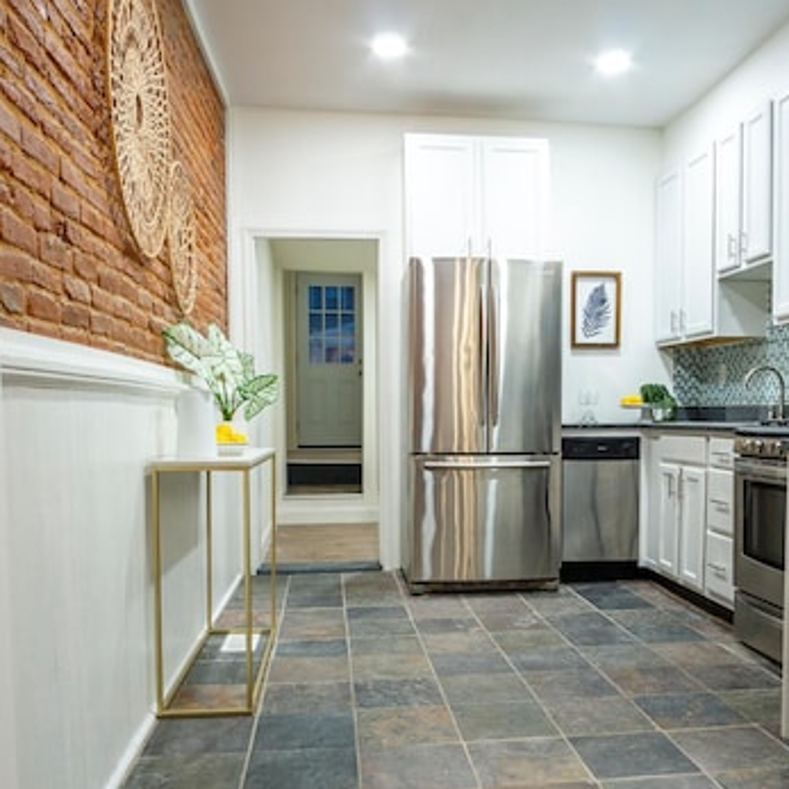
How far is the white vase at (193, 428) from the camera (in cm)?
221.0
